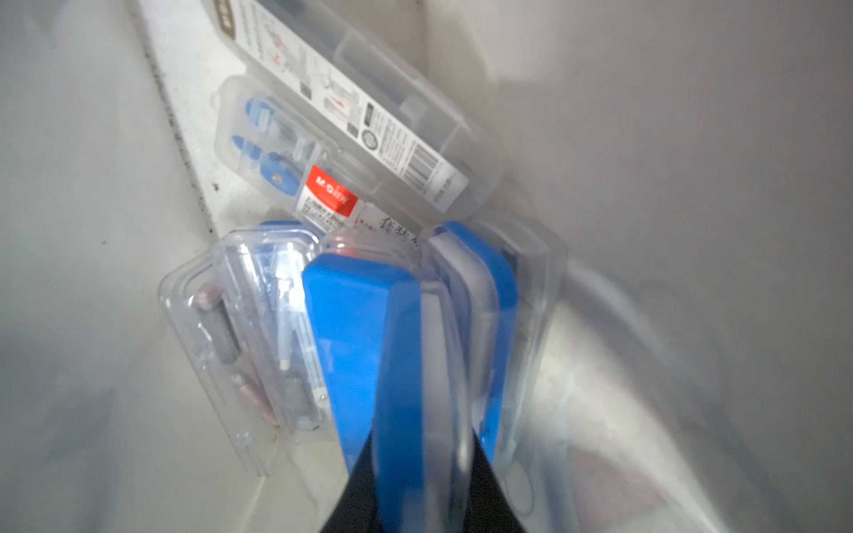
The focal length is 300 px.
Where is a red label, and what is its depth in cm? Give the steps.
Pixel: (327, 189)
Endpoints: (309, 176), (352, 209)
Apparent size = sqrt((352 - 309)^2 + (209 - 176)^2) = 54 px
Actual size ≈ 2.3 cm
Depth = focal length * actual size / apparent size = 300 * 2.3 / 54 = 12.8 cm
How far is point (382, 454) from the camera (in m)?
0.060
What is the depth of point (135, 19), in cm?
11.3
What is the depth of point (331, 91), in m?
0.105
